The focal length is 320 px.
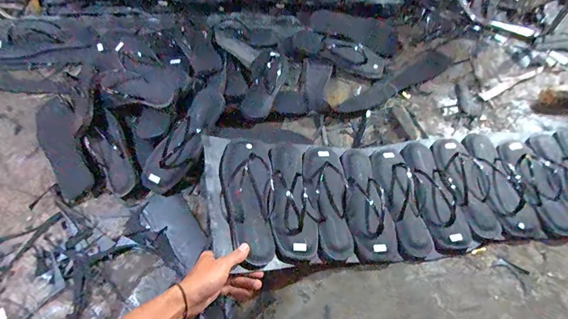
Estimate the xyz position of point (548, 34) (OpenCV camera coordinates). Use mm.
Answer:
(857, -403, 1037)

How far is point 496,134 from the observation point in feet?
2.733

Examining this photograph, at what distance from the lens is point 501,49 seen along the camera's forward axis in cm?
100.8

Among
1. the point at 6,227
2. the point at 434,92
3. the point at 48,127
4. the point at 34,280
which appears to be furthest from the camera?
the point at 434,92

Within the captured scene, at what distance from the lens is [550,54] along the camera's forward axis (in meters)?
1.014

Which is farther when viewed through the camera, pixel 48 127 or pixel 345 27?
pixel 345 27

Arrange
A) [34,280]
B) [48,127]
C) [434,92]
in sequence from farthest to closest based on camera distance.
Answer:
[434,92], [48,127], [34,280]

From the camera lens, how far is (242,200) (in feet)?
1.936

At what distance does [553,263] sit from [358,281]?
0.420 m

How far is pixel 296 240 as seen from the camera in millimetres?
575

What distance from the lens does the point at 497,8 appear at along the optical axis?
1.083 meters

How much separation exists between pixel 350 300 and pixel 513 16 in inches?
43.10

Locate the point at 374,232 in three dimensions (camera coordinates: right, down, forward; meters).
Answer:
(0.178, 0.143, 0.630)

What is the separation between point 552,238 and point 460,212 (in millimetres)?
201

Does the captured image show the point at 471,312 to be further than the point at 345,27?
No

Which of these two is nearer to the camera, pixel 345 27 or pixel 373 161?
pixel 373 161

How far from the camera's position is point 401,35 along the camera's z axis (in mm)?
973

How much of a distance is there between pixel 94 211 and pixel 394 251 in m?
0.607

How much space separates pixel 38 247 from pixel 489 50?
1.282 metres

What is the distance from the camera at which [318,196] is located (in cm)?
62.4

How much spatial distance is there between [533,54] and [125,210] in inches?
48.72

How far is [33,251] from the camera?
24.13 inches

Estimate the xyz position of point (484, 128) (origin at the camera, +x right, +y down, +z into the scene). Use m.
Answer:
(0.529, -0.083, 0.846)
